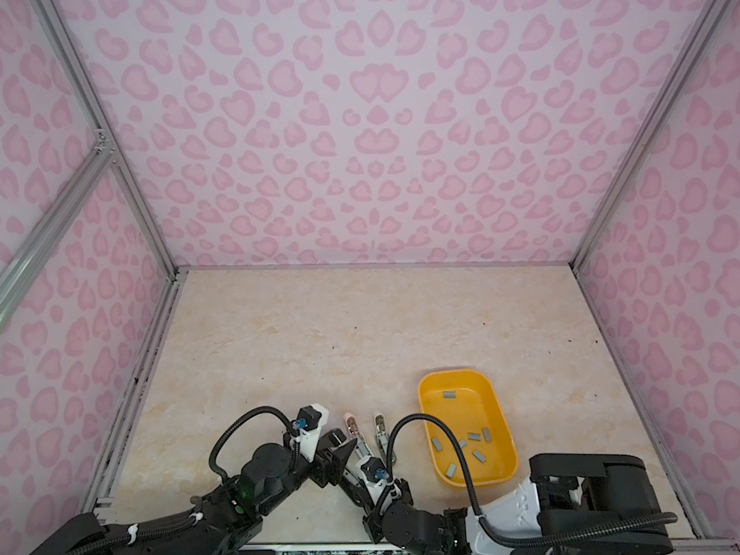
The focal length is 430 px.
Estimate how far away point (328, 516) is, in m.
0.817
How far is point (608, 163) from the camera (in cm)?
102.5
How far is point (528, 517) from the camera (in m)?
0.494
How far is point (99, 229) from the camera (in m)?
0.953
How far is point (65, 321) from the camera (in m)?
0.842
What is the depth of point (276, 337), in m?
1.084
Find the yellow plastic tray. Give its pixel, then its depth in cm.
(467, 401), 96.2 cm
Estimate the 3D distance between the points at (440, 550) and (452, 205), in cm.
80.2
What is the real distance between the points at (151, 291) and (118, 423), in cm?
37.4
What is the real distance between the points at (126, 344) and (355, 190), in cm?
68.9
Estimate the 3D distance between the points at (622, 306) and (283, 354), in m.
0.870
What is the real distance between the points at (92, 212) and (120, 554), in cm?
73.7
